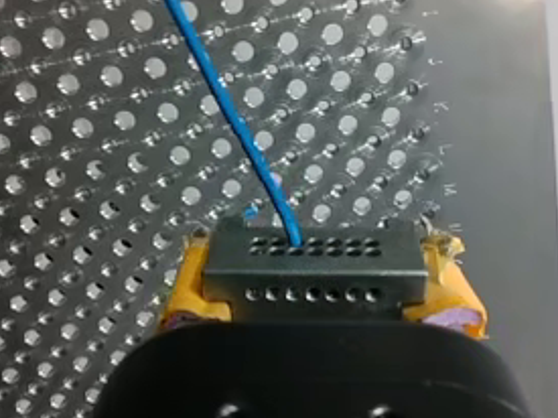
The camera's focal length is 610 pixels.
camera-to-dark connector at (311,270) distance:
11.8 cm
farthest of point (309,382) and point (471,128):
point (471,128)
point (429,51) to the dark connector at (311,270) straight line:
20.7 cm
point (309,382) ↔ point (471,128) distance:
25.1 cm
depth at point (311,214):
32.5 cm
point (546,313) z distance from camera:
33.5 cm
point (197,414) camera distance:
7.4 cm
